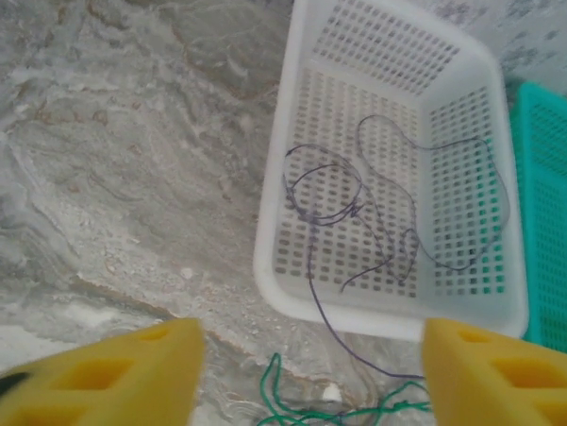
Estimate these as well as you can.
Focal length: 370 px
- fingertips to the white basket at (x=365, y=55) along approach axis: 0.42m
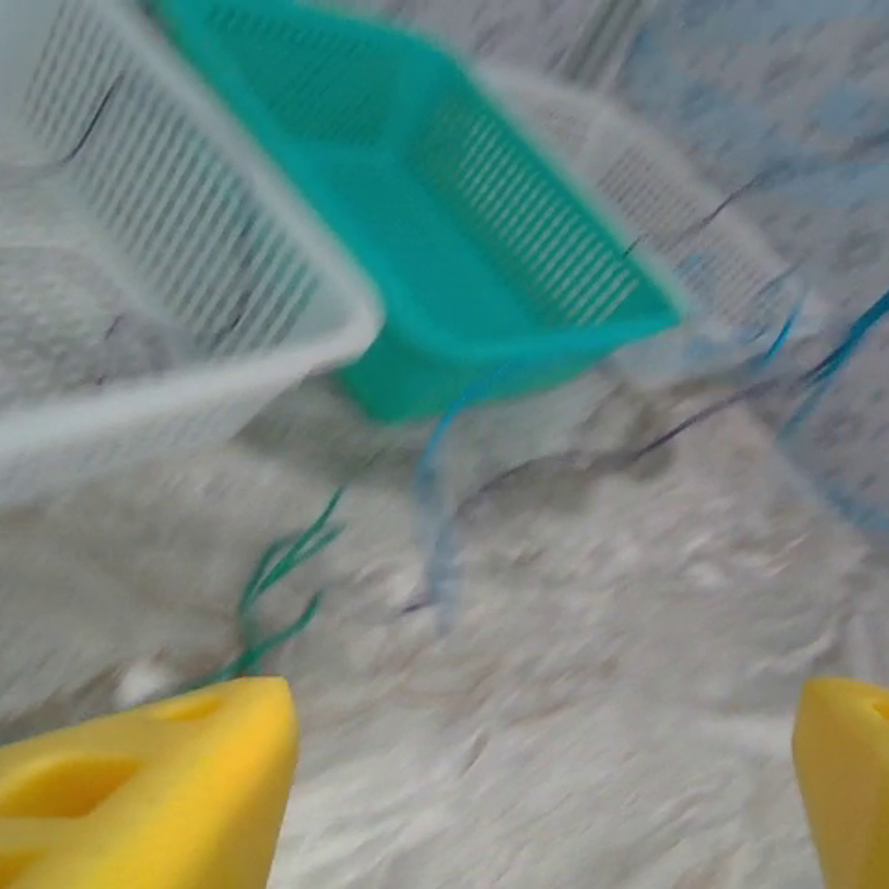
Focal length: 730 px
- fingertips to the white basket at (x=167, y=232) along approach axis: 0.34m
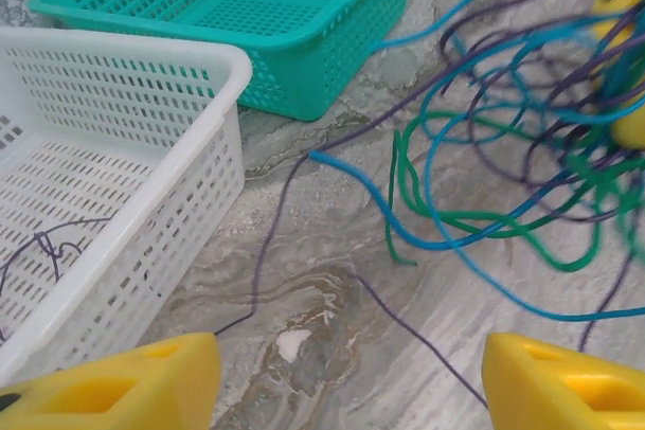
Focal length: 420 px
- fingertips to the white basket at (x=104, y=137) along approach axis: 0.31m
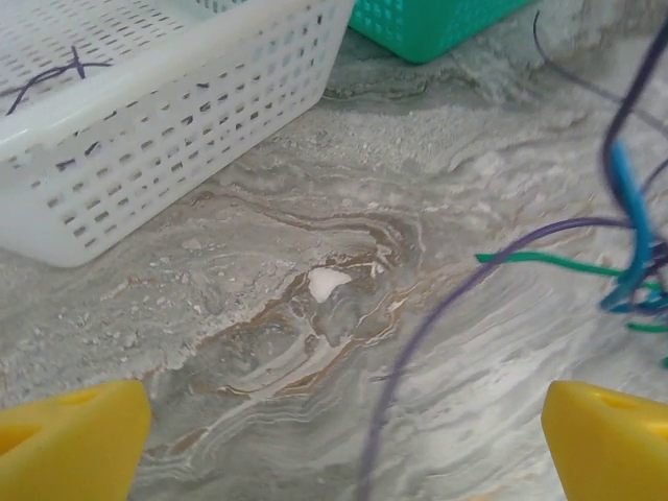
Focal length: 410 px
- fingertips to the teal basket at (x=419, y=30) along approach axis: 0.25m
